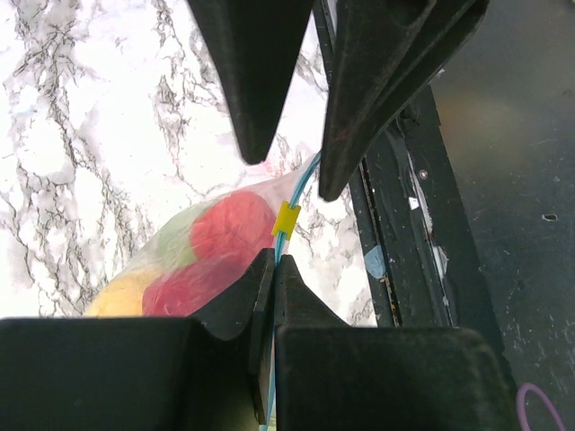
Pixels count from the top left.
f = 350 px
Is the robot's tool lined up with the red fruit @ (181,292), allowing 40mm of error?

no

